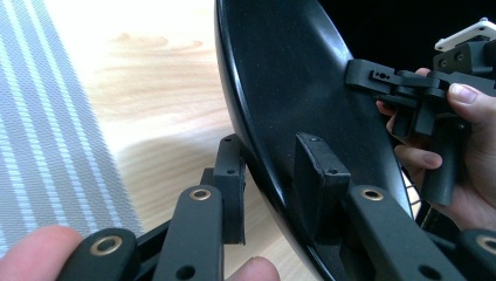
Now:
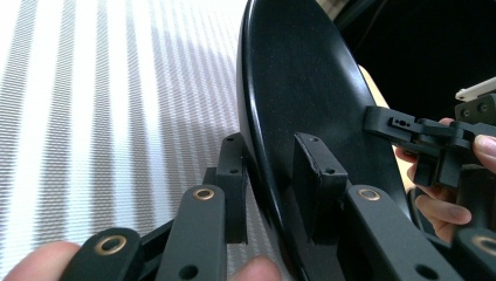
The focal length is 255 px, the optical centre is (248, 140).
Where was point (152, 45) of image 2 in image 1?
out of view
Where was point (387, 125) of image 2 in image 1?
moved
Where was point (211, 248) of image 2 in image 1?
on the gripper
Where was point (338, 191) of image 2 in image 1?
on the gripper
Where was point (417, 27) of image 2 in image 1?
out of view
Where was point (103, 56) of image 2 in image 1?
out of view
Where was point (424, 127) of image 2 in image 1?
moved
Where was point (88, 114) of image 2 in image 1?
out of view
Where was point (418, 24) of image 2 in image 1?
out of view
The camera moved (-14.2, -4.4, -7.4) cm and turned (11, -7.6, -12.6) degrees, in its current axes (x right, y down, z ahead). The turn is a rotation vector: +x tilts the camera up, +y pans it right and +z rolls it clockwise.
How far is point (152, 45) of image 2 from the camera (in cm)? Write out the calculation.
Match in image 1: out of view, so can't triangulate
Depth by eye ≈ 23.1 cm
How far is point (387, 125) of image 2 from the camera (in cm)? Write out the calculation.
Match in image 1: it moved, so can't triangulate
Depth by eye ≈ 21.8 cm
